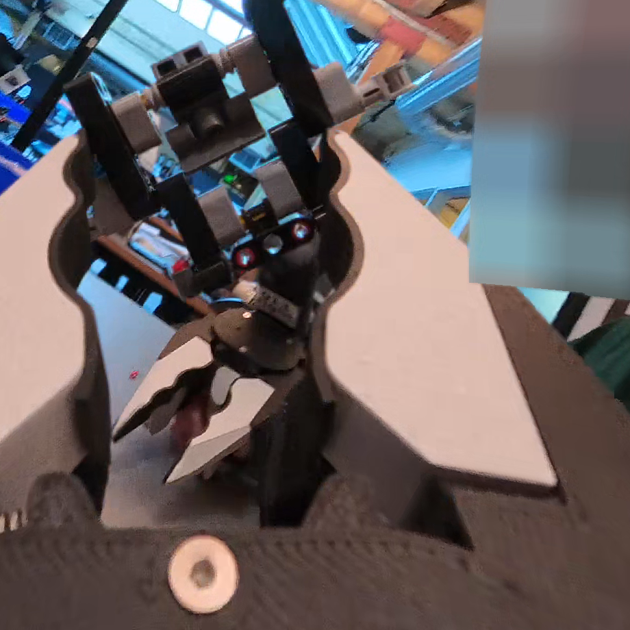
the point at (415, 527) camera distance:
7.6 cm.
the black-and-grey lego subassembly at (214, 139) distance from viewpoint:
13.5 cm.
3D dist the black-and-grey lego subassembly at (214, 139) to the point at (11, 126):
425.2 cm.
